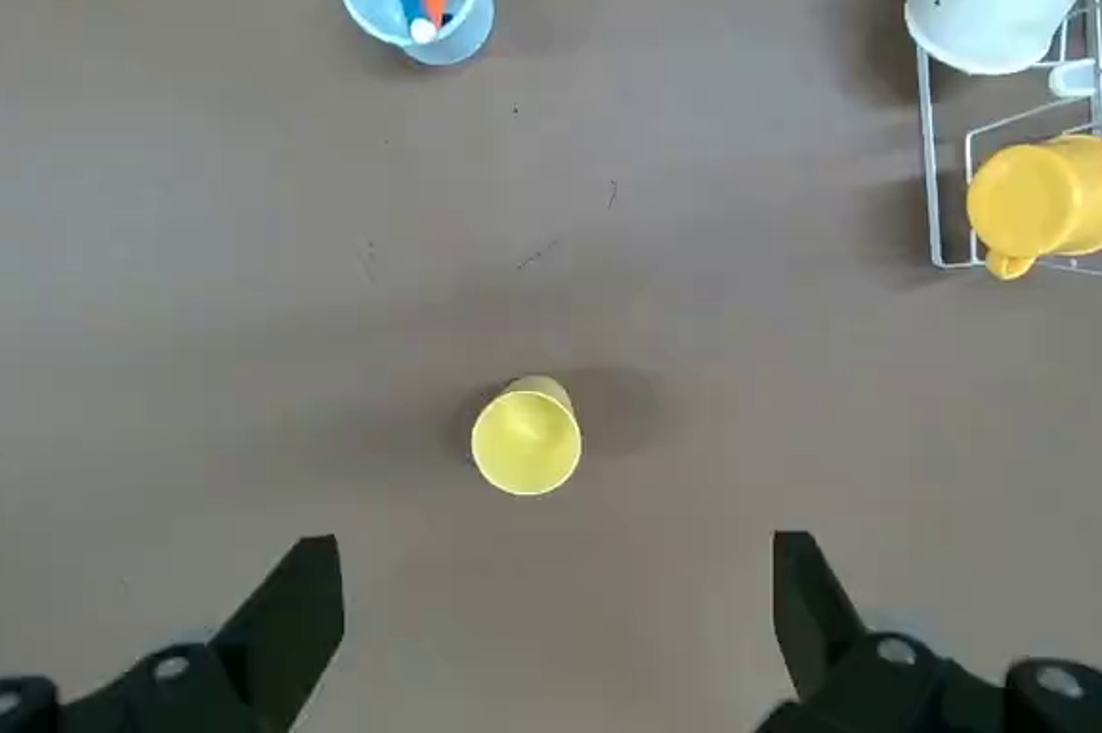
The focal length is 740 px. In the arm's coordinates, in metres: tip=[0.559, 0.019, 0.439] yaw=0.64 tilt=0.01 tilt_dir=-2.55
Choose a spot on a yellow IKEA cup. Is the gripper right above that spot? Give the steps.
Yellow IKEA cup: at (1062, 197)
Spot straight below the gripper: (602, 284)
Error right in the picture ≈ 0.262 m
Error up in the picture ≈ 0.067 m
Picture right, in the arm's axes = (cos(yaw), sin(yaw)) = (cos(0.64), sin(0.64)) = (0.802, 0.597)
Picture up, in the arm's axes = (-sin(yaw), cos(yaw)) = (-0.597, 0.802)
Move = error right × picture right + error up × picture up = 0.262 × (0.802, 0.597) + 0.067 × (-0.597, 0.802) = (0.170, 0.210) m
Target = tip + move = (0.559, 0.019) + (0.170, 0.210) = (0.729, 0.229) m
Distance to move = √(0.170² + 0.210²) = 0.270 m
Lined up (within 0.02 m)? 0.270 ≥ 0.02, so no
